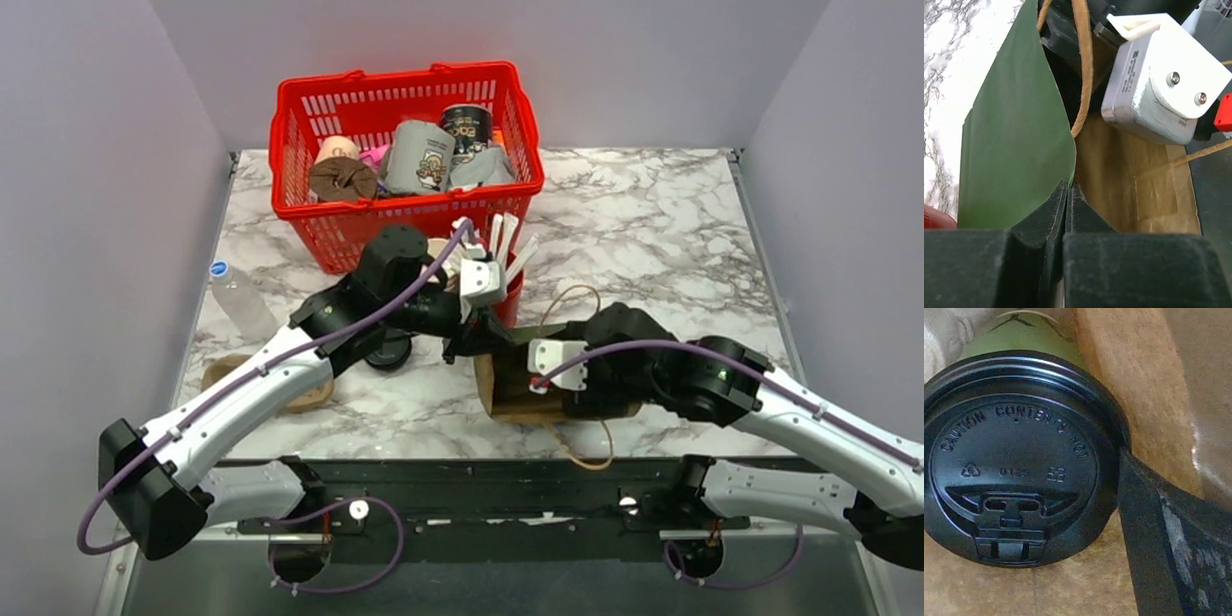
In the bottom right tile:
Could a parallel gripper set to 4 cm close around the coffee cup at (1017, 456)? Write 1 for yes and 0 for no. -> 0
